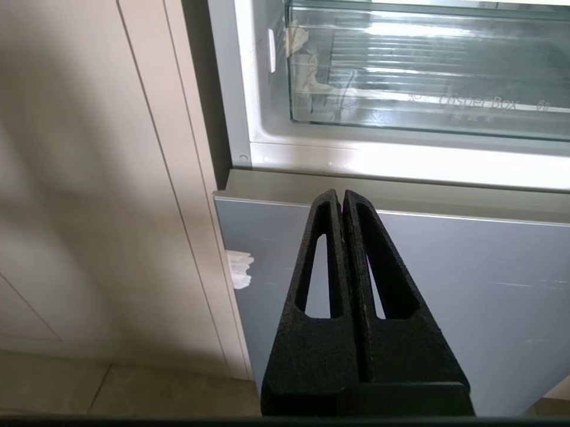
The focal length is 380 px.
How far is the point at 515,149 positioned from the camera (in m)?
0.45

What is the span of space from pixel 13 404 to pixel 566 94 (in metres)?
1.43

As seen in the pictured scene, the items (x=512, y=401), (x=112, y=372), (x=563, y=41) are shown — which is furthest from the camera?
(x=112, y=372)

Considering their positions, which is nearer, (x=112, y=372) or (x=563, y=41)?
(x=563, y=41)

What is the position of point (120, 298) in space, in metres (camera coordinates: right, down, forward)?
(-0.364, 0.190, 0.878)

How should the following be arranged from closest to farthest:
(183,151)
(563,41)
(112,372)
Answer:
(563,41)
(183,151)
(112,372)

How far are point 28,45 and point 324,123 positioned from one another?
1.183ft

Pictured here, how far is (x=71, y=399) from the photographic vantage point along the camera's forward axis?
108.9 centimetres

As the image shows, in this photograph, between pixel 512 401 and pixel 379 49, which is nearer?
pixel 379 49

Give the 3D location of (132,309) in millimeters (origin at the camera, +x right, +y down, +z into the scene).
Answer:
(-351, 221, 908)

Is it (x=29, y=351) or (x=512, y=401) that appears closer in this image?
(x=512, y=401)

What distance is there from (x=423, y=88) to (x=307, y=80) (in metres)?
0.13

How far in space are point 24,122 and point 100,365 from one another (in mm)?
849

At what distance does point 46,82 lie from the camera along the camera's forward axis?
50.1cm

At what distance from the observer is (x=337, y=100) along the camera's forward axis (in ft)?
1.50

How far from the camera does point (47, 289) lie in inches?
35.26

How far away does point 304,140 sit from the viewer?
18.85 inches

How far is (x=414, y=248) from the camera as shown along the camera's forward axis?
483mm

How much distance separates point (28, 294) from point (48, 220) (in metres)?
0.33

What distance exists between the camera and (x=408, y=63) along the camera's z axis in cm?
41.6

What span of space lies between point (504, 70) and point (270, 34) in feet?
0.84

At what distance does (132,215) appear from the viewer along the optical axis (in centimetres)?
66.4

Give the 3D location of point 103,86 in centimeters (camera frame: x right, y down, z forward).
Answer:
(-22.5, -15.9, 49.2)
